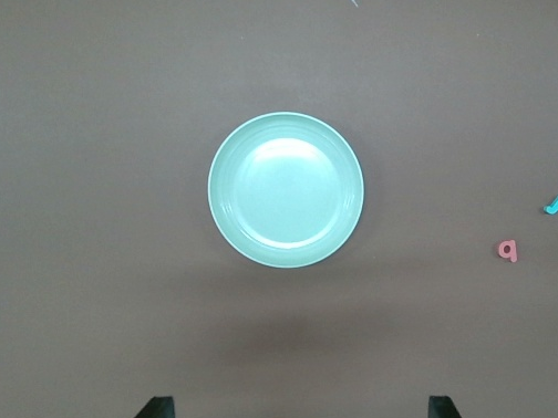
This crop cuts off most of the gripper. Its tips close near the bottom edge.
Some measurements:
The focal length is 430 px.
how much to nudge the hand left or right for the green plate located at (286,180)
0.048 metres left
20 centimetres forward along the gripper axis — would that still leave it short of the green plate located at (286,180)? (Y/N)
Y
